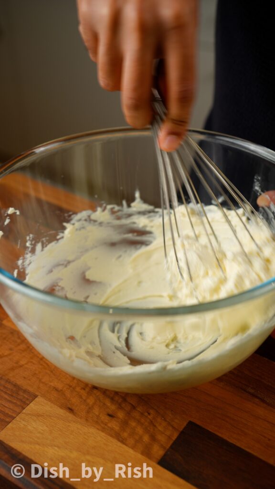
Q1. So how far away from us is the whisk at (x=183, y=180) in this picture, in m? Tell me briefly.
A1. Maybe 0.55 metres.

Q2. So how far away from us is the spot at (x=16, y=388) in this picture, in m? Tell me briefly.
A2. Maybe 0.52 metres.

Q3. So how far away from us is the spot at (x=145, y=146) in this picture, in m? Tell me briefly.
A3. Maybe 0.63 metres.

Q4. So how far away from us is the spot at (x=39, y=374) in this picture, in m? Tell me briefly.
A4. Maybe 0.53 metres.

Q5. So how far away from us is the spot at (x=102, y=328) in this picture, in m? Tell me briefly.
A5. Maybe 0.52 metres.

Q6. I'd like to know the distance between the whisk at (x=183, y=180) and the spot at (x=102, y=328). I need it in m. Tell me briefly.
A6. Around 0.12 metres, point to point.

